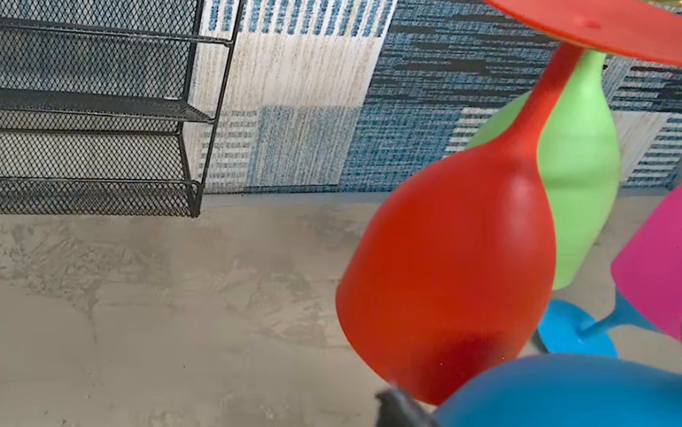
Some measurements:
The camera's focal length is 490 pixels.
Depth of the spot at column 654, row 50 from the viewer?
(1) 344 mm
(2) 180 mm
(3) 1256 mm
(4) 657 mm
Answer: 2
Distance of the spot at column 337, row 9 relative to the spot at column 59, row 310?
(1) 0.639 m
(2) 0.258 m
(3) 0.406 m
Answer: 3
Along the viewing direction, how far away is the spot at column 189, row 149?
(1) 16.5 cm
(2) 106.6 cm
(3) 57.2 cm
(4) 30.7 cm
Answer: 3
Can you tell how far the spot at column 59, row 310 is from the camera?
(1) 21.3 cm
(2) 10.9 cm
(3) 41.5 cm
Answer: 3
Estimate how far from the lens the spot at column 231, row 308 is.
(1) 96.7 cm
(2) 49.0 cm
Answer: 2
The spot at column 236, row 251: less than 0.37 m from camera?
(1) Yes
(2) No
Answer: 2
